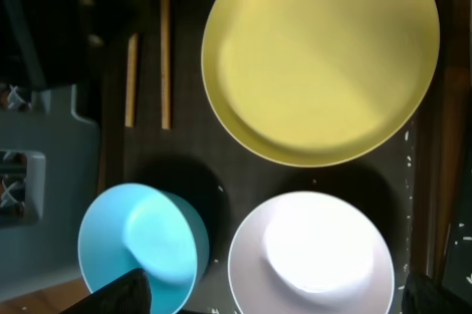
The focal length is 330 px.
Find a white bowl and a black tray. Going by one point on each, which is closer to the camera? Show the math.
White bowl: pixel (311, 267), depth ~ 27.2 cm
Black tray: pixel (187, 160), depth ~ 30.6 cm
Compare the depths: 27.2 < 30.6
Closer: white bowl
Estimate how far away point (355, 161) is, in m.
0.264
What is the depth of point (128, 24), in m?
0.212
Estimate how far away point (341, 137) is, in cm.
26.3
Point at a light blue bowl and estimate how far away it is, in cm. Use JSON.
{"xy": [136, 212], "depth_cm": 31.5}
